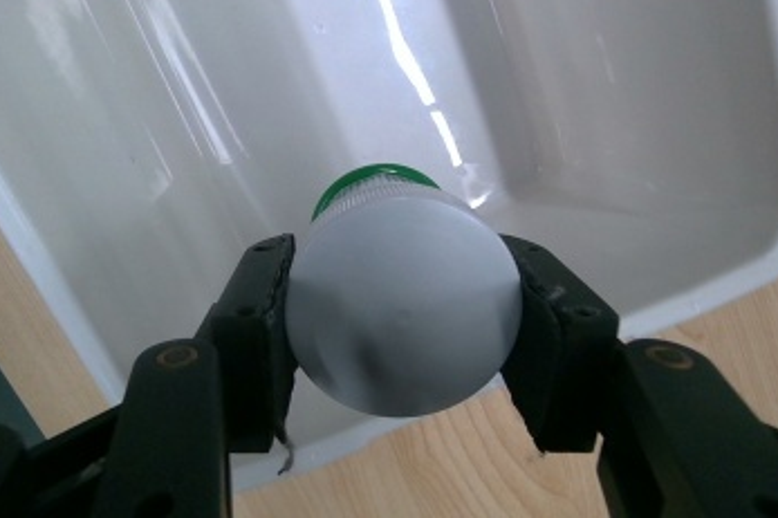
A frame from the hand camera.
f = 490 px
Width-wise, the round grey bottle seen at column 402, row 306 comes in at 4.0 cm.
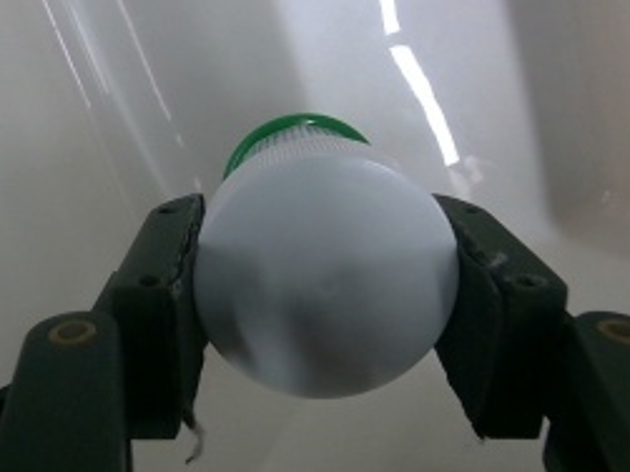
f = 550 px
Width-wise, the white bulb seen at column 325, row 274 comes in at 4.1 cm.
